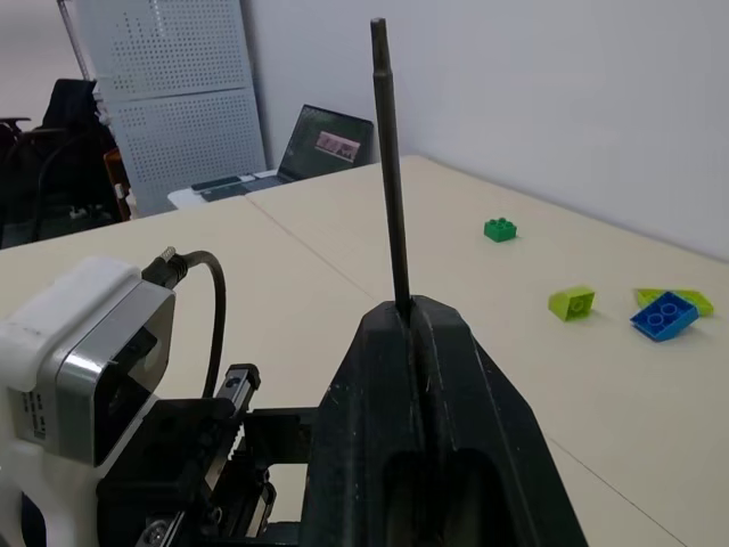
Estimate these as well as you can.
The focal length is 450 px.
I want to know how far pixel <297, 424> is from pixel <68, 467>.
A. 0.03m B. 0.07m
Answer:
B
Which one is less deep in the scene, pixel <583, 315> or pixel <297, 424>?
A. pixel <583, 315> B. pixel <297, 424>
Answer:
B
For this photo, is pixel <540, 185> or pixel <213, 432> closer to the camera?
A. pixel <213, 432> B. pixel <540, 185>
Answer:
A
